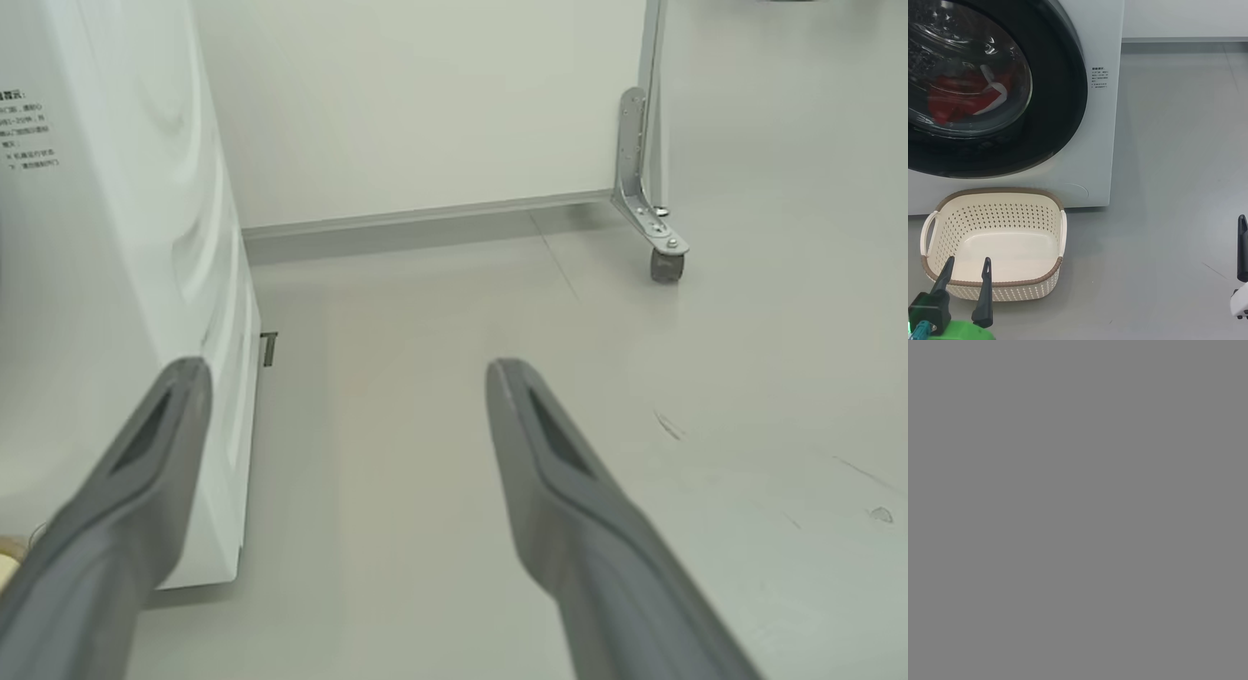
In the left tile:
extra camera distance point (292,36) compared to point (588,578) = 0.73 m
3D distance between point (845,612) and point (779,627) = 0.05 m
point (372,491) camera range = 0.66 m
which farther point (66,321) vs point (779,627) = Point (779,627)
dist point (372,491) to point (588,578) = 0.60 m
point (833,519) depth from viewpoint = 0.66 m
point (845,612) depth from viewpoint = 0.59 m
